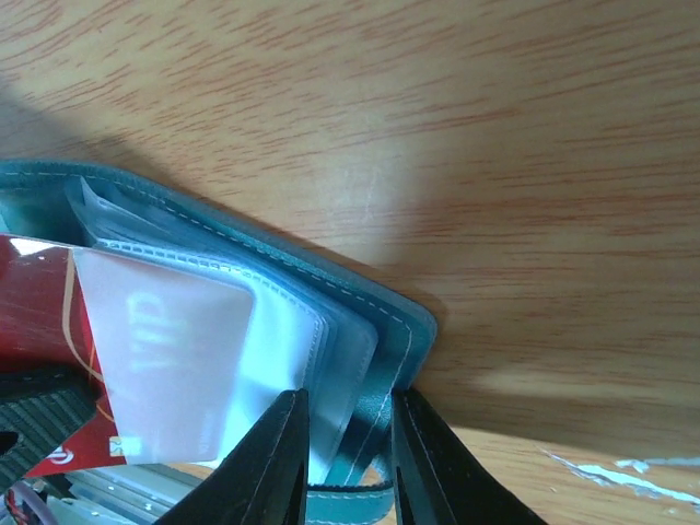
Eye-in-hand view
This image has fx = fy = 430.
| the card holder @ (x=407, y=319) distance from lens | 7.8 cm |
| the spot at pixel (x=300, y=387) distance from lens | 9.3 cm |
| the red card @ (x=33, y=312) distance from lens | 9.7 cm |
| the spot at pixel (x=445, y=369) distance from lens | 8.4 cm |
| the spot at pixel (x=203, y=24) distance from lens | 6.2 cm |
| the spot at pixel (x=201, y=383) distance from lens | 10.3 cm |
